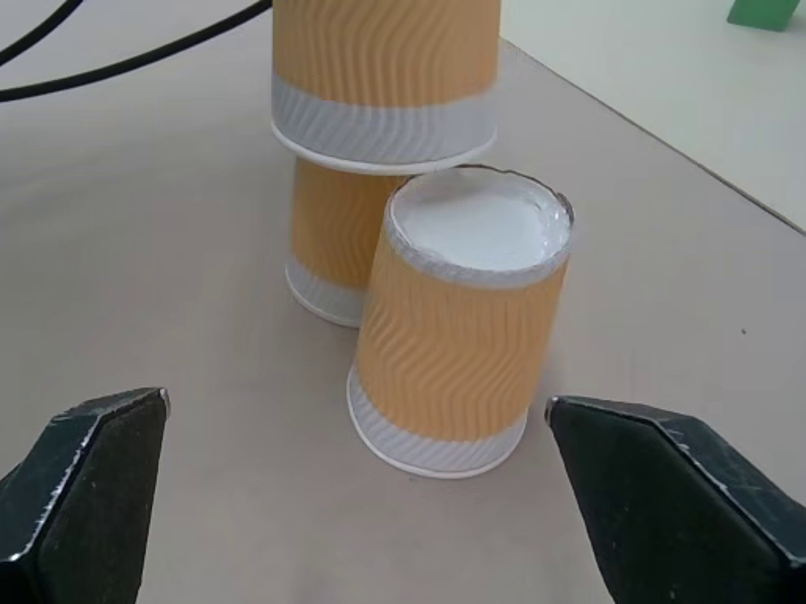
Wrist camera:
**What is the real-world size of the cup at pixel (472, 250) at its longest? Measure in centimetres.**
10.1 centimetres

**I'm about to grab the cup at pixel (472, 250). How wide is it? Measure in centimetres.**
5.5 centimetres

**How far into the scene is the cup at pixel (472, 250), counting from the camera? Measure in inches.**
6.4 inches

